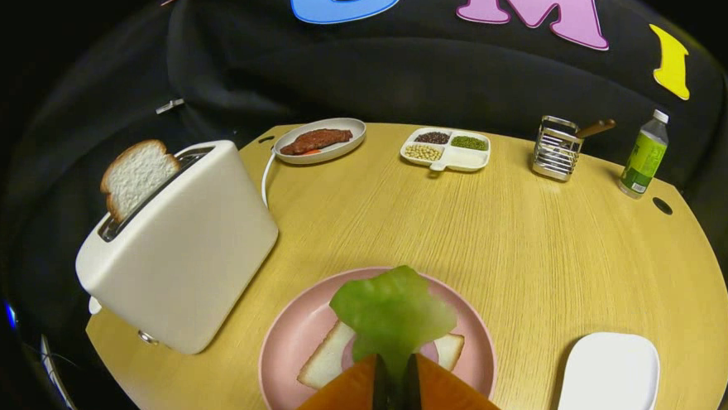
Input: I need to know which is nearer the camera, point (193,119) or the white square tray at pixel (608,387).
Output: white square tray at pixel (608,387)
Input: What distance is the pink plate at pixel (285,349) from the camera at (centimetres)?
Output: 20.6
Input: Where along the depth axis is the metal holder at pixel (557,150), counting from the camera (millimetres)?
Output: 377
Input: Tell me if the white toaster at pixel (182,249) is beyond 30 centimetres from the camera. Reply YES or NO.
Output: NO.
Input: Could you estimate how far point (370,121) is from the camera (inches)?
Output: 28.5
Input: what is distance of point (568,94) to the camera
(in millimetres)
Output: 458
